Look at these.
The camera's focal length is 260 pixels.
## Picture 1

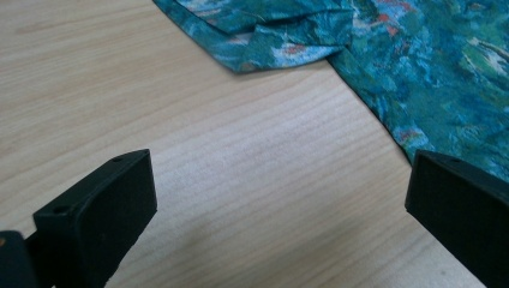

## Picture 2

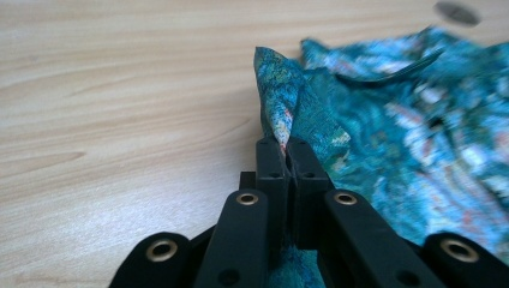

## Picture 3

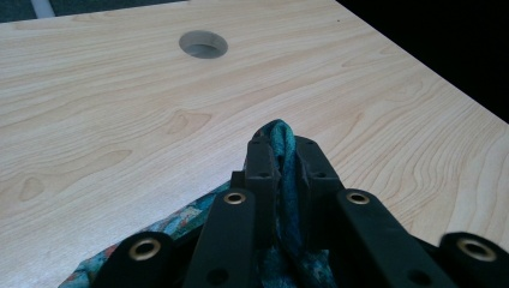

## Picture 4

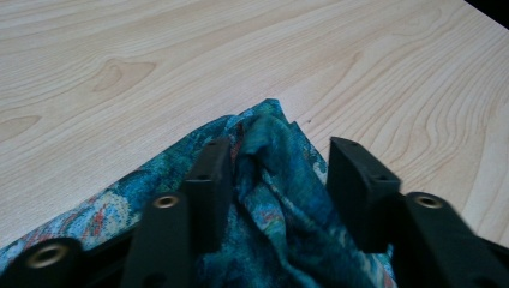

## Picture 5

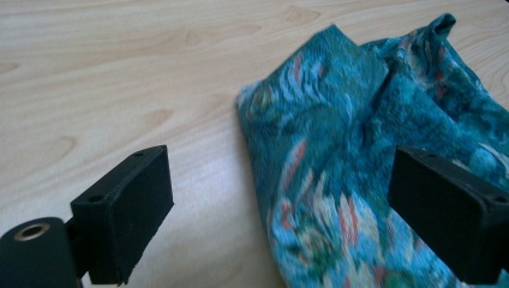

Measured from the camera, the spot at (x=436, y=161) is 3 inches away.
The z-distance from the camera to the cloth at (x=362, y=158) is 5 inches.
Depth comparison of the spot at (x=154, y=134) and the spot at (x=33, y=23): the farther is the spot at (x=33, y=23).
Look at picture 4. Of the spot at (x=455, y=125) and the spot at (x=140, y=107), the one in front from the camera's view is the spot at (x=140, y=107).
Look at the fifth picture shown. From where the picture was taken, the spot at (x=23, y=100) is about 6 inches away.
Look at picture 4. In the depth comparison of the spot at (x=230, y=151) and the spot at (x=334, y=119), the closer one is the spot at (x=230, y=151).
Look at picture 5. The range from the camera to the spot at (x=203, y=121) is 6 inches.
